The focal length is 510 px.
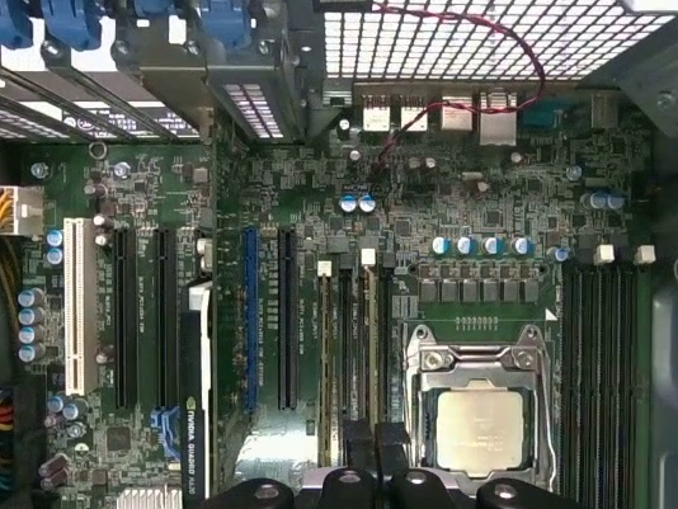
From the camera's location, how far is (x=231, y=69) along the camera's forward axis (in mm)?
146

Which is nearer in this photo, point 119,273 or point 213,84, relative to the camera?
point 213,84

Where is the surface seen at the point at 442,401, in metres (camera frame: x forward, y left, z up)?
(0.250, -0.051, -0.073)

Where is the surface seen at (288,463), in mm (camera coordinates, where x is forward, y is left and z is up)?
(256, 25, -106)

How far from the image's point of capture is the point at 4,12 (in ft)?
0.427

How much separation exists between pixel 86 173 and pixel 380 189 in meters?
0.148

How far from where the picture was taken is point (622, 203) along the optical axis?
0.247m

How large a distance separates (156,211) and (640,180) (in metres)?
0.247

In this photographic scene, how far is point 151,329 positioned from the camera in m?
0.254

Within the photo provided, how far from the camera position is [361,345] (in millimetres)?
254

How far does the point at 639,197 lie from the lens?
0.256 m

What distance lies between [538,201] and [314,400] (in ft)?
0.501

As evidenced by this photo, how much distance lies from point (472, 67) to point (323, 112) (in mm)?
77

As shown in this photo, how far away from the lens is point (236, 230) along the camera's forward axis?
0.214 metres

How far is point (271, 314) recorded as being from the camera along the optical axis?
0.836 ft

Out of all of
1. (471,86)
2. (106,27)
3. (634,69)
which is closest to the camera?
(106,27)

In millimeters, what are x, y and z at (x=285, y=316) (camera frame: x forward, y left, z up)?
(252, 27, -31)

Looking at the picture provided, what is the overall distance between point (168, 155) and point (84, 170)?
0.141ft

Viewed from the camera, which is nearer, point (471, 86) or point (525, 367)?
point (471, 86)

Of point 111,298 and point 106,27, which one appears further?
point 111,298

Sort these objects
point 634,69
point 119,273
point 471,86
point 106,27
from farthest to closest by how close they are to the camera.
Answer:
point 119,273, point 471,86, point 634,69, point 106,27

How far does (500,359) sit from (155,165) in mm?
200

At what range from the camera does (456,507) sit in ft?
0.329
